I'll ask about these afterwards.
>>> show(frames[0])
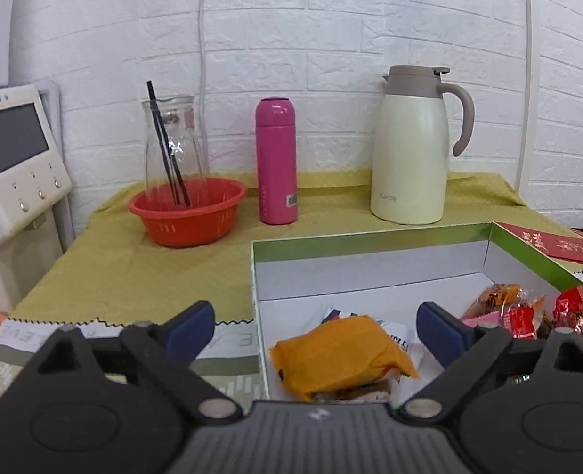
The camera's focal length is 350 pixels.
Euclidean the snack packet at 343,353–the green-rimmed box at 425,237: 19.7cm.
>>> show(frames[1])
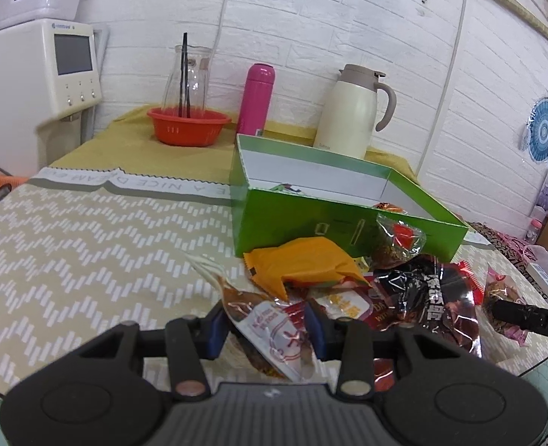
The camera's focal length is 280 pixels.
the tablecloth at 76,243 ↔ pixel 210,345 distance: 19.8cm.
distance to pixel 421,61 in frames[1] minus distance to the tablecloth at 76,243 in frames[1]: 42.5cm.
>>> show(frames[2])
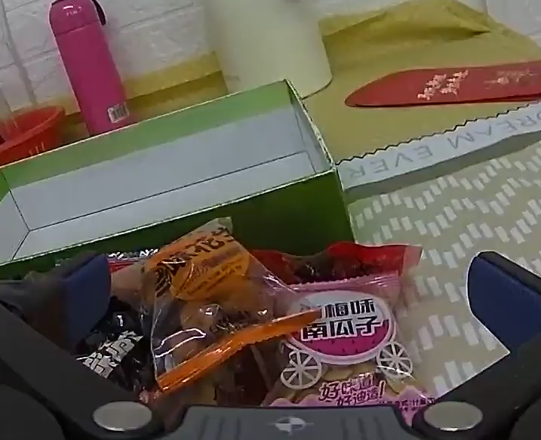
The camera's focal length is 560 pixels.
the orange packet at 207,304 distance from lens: 21.2cm.
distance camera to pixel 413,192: 37.6cm.
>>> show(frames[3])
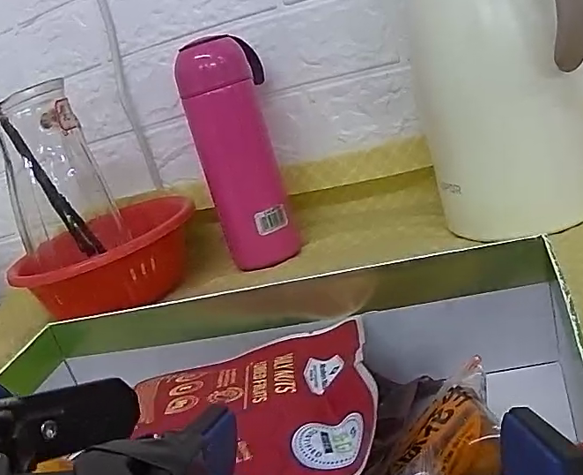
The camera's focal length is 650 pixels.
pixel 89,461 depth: 9.5cm.
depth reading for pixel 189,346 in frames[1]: 7.7cm.
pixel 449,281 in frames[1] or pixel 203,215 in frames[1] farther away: Pixel 203,215 in frames[1].
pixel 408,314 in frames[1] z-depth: 18.7cm.
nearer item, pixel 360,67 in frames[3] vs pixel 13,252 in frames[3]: Pixel 360,67 in frames[3].
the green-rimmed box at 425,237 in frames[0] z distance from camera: 35.4cm.
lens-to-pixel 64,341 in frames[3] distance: 36.4cm.
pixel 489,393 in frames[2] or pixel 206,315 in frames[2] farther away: Pixel 206,315 in frames[2].
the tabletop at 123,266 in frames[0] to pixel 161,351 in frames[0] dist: 39.2cm.
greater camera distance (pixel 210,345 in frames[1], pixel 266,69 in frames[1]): Pixel 266,69 in frames[1].
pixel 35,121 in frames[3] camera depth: 53.4cm.
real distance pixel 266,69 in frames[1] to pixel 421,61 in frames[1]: 46.8cm.
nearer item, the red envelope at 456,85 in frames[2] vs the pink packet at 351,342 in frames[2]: The pink packet.
